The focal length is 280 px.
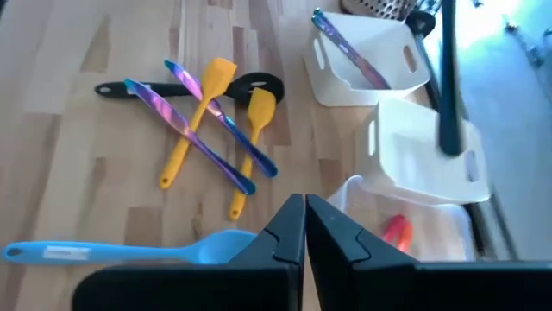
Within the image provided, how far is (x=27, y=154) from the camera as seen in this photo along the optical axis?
0.326m

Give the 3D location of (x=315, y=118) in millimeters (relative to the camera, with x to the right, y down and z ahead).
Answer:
(57, -62, 475)

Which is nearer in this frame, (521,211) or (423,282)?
(423,282)

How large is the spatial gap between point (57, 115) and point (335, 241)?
41.8cm

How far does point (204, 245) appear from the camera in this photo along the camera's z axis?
13.11 inches

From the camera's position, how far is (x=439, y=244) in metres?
0.452

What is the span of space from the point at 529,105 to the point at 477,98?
1.851 ft

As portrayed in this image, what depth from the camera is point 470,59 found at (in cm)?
227.2

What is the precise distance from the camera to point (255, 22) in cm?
51.8

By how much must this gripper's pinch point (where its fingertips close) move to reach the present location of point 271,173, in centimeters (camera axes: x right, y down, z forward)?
(-2.5, 0.6, 28.8)

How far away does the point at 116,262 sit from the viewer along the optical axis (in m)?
0.311

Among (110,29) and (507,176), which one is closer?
(110,29)

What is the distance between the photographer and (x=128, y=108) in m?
0.384

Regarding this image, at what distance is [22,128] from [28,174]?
0.061 meters

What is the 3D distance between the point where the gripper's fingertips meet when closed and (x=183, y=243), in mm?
281

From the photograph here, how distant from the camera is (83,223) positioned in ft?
1.040

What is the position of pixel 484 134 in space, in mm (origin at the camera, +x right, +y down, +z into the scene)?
(1420, -150, 1946)

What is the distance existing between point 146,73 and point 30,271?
0.278m

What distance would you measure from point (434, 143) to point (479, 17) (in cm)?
288.4

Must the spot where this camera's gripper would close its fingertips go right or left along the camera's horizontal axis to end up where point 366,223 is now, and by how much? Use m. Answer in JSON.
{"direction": "right", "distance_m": 0.119}

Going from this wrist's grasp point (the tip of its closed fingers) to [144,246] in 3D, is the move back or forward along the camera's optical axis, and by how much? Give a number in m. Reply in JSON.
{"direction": "forward", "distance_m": 0.218}

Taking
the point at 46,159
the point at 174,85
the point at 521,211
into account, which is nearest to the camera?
the point at 46,159

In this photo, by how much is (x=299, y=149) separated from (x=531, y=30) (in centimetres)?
355.6

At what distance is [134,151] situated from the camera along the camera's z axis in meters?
0.365

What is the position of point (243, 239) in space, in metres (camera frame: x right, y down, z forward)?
(-0.047, 0.104, 0.348)

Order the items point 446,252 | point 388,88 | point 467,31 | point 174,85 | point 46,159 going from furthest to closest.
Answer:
1. point 467,31
2. point 388,88
3. point 446,252
4. point 174,85
5. point 46,159

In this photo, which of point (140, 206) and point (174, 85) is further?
point (174, 85)
